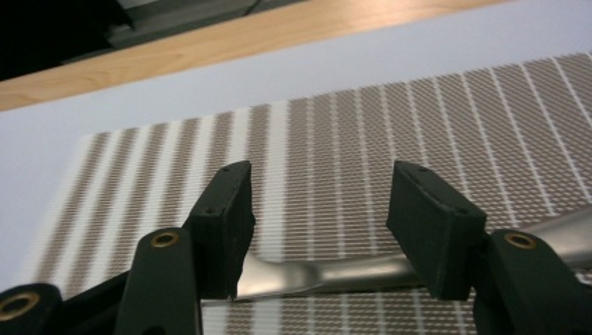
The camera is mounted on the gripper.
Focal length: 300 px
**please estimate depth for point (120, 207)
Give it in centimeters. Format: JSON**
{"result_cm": 16.8}

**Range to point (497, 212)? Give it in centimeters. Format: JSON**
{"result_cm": 11.5}

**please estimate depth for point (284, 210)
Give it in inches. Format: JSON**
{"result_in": 5.5}

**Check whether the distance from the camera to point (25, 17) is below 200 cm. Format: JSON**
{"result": true}

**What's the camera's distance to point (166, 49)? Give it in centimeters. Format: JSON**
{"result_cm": 27.7}

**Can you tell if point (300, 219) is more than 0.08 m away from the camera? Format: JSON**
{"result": true}

